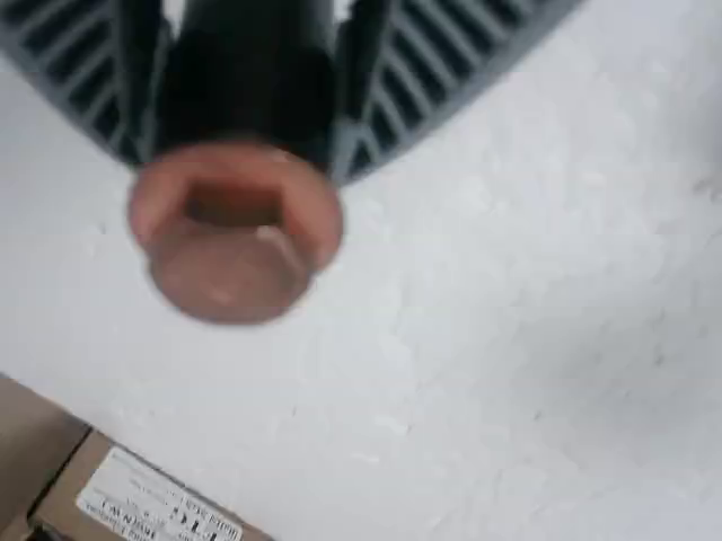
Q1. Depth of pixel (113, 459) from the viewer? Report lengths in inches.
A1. Close to 10.0 in.

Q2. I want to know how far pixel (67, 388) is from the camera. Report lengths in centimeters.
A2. Somewhere near 27.4 cm.

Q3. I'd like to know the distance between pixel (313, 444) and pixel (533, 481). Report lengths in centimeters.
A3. I get 10.5 cm.

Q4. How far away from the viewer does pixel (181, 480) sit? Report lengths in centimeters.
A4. It's 24.6 cm away.

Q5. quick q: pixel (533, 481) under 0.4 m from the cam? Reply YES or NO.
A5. YES.

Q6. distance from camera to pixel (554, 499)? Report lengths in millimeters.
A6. About 237 mm.

